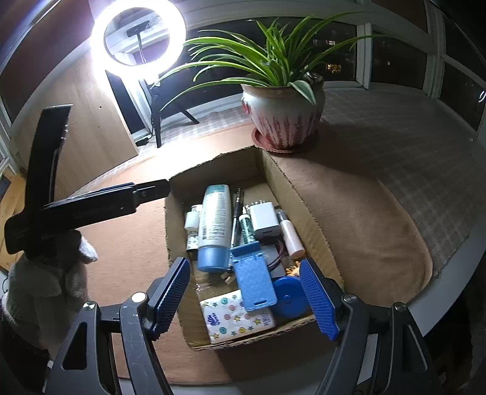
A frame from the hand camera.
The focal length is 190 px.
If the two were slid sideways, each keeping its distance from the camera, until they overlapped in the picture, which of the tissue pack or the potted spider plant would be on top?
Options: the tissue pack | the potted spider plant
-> the tissue pack
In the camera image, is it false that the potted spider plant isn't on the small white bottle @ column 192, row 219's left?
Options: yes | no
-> no
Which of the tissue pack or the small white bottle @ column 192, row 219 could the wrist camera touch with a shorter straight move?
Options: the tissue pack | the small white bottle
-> the tissue pack
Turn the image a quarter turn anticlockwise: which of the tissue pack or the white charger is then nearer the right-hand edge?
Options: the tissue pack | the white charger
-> the tissue pack
